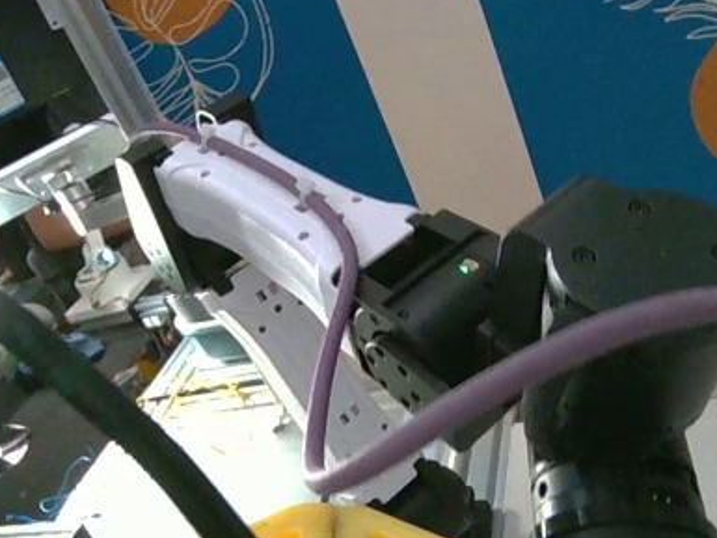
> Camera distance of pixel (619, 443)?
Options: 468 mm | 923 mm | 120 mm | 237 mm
237 mm
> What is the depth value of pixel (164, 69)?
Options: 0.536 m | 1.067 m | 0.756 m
0.756 m
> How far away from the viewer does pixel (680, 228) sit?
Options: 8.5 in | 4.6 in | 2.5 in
8.5 in
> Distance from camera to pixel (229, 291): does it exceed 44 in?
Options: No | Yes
No
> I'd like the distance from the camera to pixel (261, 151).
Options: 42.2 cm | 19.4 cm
42.2 cm
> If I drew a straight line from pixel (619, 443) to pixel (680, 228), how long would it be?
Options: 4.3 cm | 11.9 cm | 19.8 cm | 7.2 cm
7.2 cm
